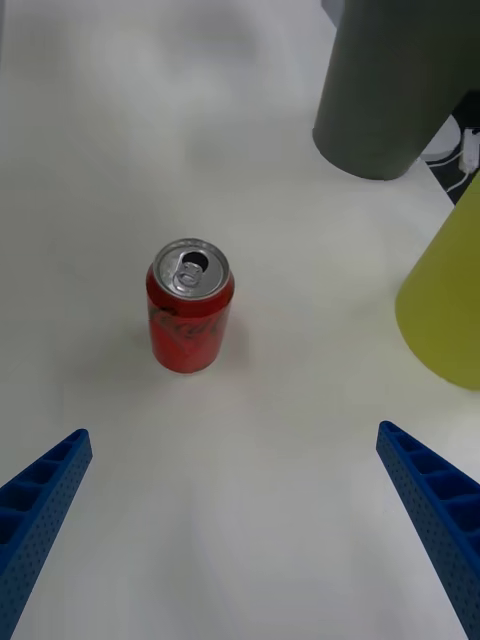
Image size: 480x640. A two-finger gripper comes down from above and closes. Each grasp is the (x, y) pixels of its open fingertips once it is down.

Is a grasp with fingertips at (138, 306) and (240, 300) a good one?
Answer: Yes

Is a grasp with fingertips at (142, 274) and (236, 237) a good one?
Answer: No

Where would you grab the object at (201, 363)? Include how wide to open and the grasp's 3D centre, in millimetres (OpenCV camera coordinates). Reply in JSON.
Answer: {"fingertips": [[131, 290], [244, 304]], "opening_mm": 86, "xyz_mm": [-36, -19, 300]}

